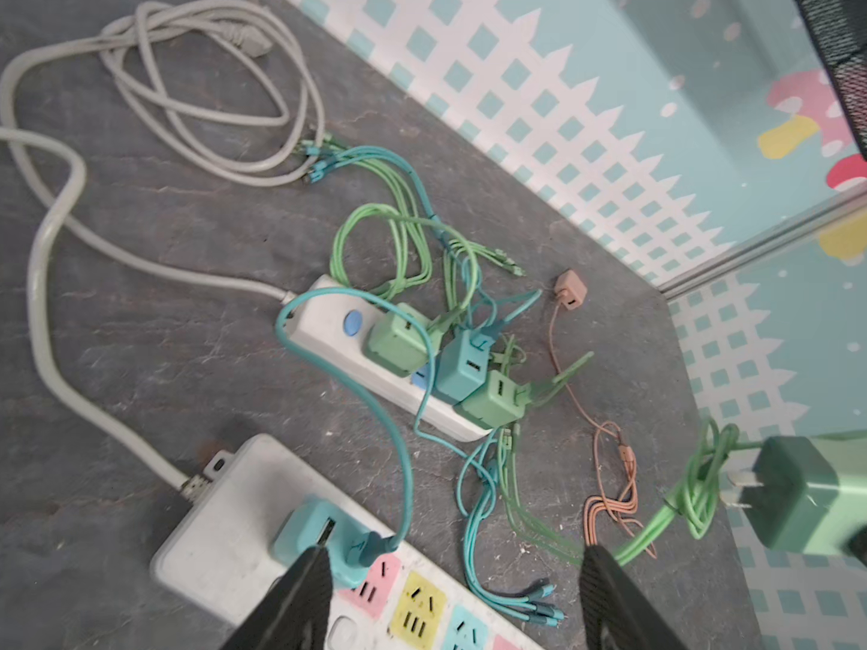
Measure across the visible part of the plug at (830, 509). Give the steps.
Physical span ≈ 4.3 cm
Edge pixels: (827, 554), (835, 440)
Span in pixels = sqrt((835 - 827)^2 + (554 - 440)^2) = 114 px
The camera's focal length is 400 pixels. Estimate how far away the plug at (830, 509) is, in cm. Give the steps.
Distance from the camera = focal length * physical span / span in pixels = 400 * 4.3 / 114 = 15.1 cm
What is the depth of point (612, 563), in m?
0.084
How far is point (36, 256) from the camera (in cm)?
20.3
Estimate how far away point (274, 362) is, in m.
0.285
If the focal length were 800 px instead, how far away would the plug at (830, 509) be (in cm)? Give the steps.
Distance from the camera = focal length * physical span / span in pixels = 800 * 4.3 / 114 = 30.2 cm
